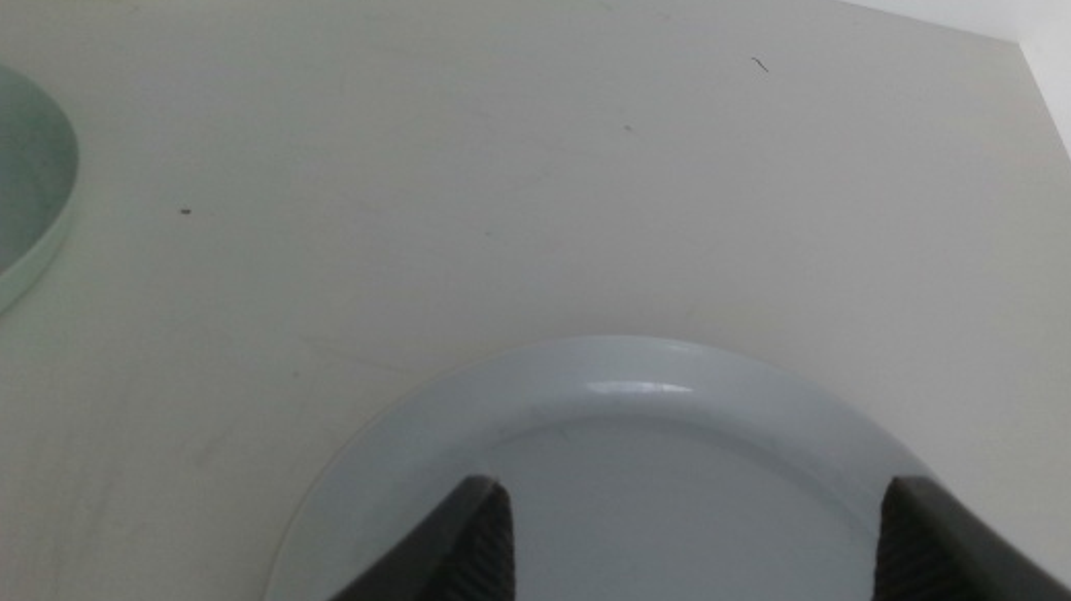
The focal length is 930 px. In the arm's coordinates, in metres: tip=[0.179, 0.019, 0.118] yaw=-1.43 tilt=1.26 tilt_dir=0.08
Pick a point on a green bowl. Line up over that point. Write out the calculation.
Green bowl: at (25, 188)
Spot straight below the gripper: below the picture
Offset right in the picture ≈ -0.206 m
Offset up in the picture ≈ 0.196 m
Picture right, in the arm's axes = (cos(yaw), sin(yaw)) = (cos(-1.43), sin(-1.43)) = (0.140, -0.990)
Picture up, in the arm's axes = (-sin(yaw), cos(yaw)) = (0.990, 0.140)
Move = offset right × picture right + offset up × picture up = -0.206 × (0.140, -0.990) + 0.196 × (0.990, 0.140) = (0.165, 0.231) m
Target = tip + move = (0.179, 0.019) + (0.165, 0.231) = (0.344, 0.250) m
Length of the move = √(0.165² + 0.231²) = 0.284 m
Already lined up (within 0.02 m)? 0.284 ≥ 0.02, so no
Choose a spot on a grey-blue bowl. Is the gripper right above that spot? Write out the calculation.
Grey-blue bowl: at (610, 497)
Spot straight below the gripper: below the picture
Offset right in the picture ≈ 0.002 m
Offset up in the picture ≈ 0.097 m
Picture right, in the arm's axes = (cos(yaw), sin(yaw)) = (cos(-1.43), sin(-1.43)) = (0.140, -0.990)
Picture up, in the arm's axes = (-sin(yaw), cos(yaw)) = (0.990, 0.140)
Move = offset right × picture right + offset up × picture up = 0.002 × (0.140, -0.990) + 0.097 × (0.990, 0.140) = (0.096, 0.012) m
Target = tip + move = (0.179, 0.019) + (0.096, 0.012) = (0.275, 0.031) m
Length of the move = √(0.096² + 0.012²) = 0.097 m
Lined up (within 0.02 m)? 0.097 ≥ 0.02, so no
